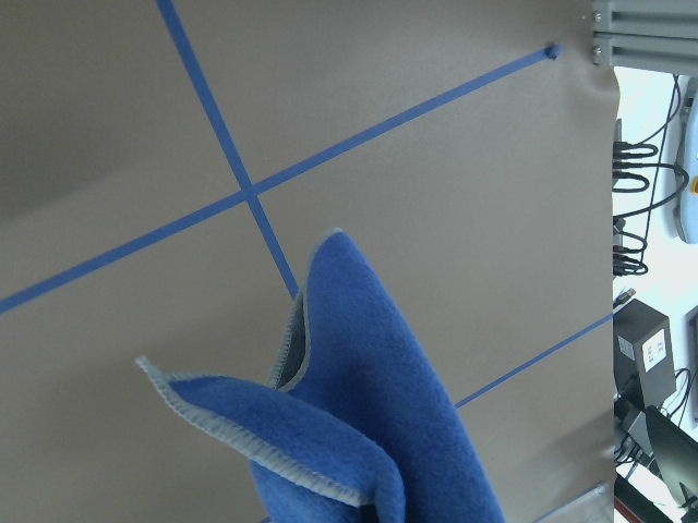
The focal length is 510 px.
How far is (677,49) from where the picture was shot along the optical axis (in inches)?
16.94

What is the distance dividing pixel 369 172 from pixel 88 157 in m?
0.233

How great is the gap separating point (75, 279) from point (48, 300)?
0.088ft

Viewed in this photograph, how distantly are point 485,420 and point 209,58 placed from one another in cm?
58.6

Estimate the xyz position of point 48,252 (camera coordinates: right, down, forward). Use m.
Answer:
(-0.233, -0.009, 0.392)

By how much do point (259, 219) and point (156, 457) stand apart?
271mm

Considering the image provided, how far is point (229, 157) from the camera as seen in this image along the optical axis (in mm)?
417

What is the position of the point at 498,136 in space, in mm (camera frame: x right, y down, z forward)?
(152, -130, 515)

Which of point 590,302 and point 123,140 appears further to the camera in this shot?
point 590,302

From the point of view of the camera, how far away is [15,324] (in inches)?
15.91

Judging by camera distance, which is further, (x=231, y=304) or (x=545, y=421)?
(x=545, y=421)

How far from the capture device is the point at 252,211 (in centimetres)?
44.5

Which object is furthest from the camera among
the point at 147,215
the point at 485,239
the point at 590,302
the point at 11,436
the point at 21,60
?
the point at 590,302

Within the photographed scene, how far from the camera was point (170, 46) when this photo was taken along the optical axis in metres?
0.366

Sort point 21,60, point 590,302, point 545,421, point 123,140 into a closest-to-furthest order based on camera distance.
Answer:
point 21,60 < point 123,140 < point 590,302 < point 545,421

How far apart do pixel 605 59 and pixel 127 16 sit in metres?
0.436

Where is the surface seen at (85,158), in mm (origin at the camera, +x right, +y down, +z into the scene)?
(-195, -78, 374)

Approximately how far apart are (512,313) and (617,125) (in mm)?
305

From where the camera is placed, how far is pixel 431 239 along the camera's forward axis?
53.8 centimetres

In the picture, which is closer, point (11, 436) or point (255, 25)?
point (255, 25)

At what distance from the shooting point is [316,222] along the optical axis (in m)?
0.475

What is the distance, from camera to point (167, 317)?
0.455 metres

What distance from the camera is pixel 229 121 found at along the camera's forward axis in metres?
0.405
